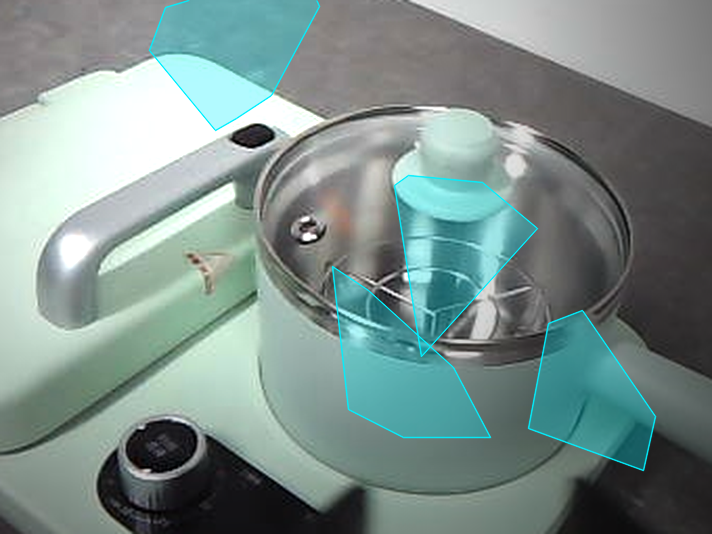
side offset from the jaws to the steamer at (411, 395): 0.8 inches left
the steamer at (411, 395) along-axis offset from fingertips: 8.1 inches
